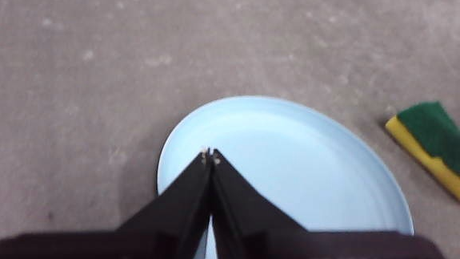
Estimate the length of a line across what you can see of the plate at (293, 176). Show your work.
Real size ~ 20.2 cm
Opposite edges: (170, 133), (401, 190)
Size in pixels = sqrt((401 - 170)**2 + (190 - 133)**2) = 238 px
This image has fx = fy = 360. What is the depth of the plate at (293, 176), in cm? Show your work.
Distance = focal length * real size / size in pixels = 360 * 20.2 / 238 = 30.6 cm
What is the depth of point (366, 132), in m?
0.40
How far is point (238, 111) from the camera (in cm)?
35.4
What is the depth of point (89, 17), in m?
0.47
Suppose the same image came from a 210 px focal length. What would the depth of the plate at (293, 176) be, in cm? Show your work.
Distance = focal length * real size / size in pixels = 210 * 20.2 / 238 = 17.8 cm
